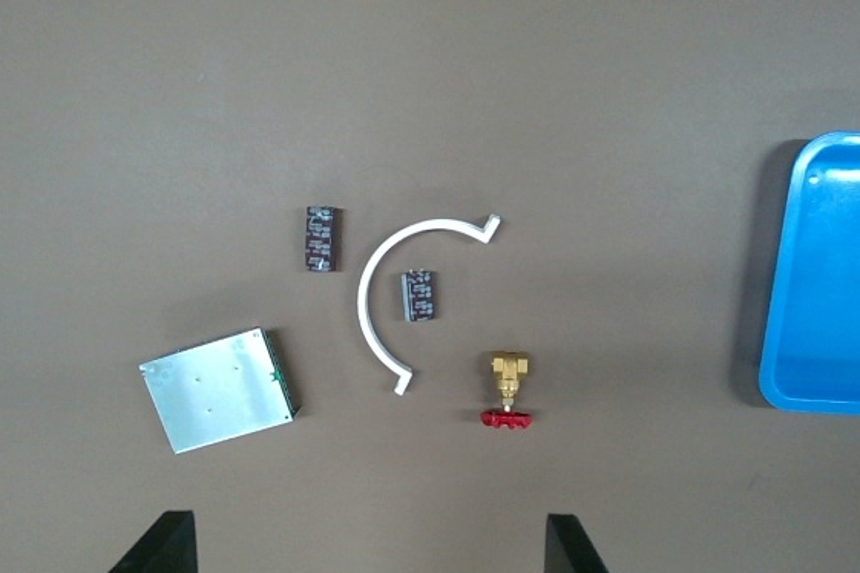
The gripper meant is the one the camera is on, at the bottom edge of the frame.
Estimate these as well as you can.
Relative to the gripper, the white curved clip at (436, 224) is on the right.
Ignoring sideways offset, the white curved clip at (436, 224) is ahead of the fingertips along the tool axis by 0.41 meters.
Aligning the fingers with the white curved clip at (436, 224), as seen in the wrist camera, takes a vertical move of 0.12 meters up.
